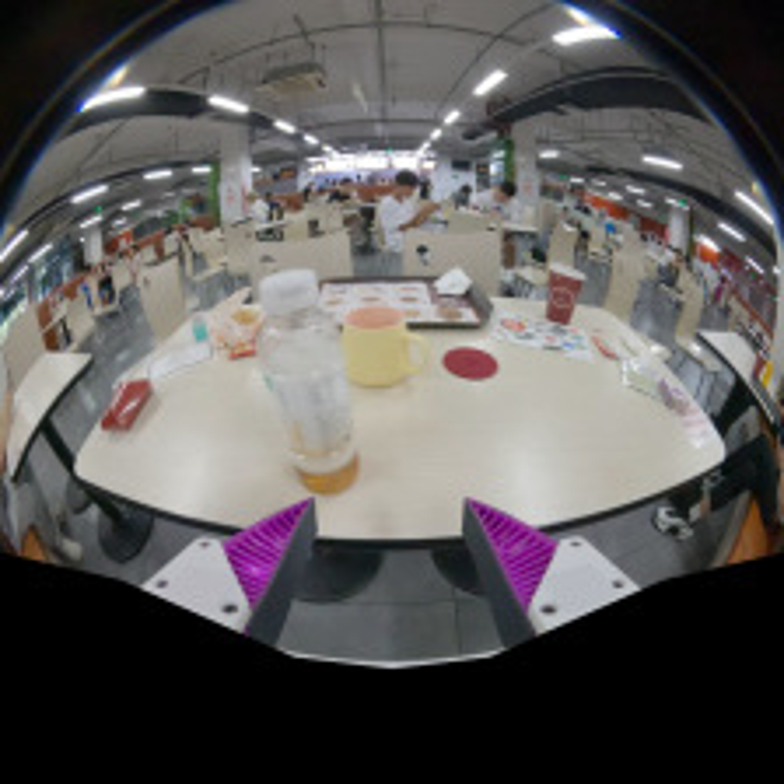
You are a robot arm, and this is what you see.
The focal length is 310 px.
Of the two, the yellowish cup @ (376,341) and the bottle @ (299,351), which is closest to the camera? bottle
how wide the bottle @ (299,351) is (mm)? 54
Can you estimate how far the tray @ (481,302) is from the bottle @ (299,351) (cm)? 52.0
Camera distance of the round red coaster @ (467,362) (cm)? 47.6
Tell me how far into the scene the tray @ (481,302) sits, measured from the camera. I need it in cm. 62.0
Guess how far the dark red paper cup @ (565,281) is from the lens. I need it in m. 0.545
